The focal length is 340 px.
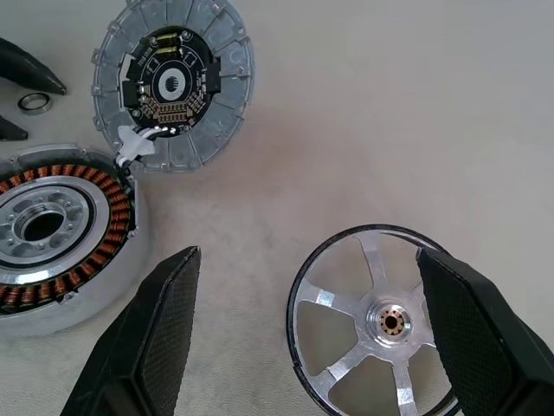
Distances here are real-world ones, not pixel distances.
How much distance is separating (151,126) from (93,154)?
0.122 ft

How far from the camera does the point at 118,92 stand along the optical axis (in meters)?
0.175

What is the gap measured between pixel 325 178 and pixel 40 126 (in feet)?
0.612

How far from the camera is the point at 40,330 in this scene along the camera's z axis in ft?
0.447

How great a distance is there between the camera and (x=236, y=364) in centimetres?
14.0

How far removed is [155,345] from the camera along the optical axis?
0.067m

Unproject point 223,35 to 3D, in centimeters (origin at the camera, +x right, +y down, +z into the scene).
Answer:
(-2.3, -7.9, 15.6)

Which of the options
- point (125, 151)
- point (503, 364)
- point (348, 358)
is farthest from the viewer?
point (125, 151)

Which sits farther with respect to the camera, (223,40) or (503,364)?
(223,40)

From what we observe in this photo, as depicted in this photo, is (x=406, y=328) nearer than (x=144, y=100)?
Yes

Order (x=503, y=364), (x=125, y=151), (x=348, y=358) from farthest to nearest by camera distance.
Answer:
(x=125, y=151) → (x=348, y=358) → (x=503, y=364)

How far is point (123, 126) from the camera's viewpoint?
171 millimetres

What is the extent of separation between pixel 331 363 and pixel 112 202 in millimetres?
127

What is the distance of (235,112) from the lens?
0.507ft

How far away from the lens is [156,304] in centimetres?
7.3

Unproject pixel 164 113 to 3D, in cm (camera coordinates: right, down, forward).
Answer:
(-5.5, -4.7, 17.0)

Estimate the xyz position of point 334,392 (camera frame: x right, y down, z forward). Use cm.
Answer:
(2.6, 7.7, 13.9)

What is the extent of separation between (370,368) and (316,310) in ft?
0.108

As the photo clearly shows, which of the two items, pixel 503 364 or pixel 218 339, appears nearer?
pixel 503 364

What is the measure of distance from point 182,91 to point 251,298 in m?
0.106

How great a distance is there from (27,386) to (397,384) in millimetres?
146

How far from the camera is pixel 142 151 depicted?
6.59 inches

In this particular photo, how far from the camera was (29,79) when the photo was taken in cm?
23.0
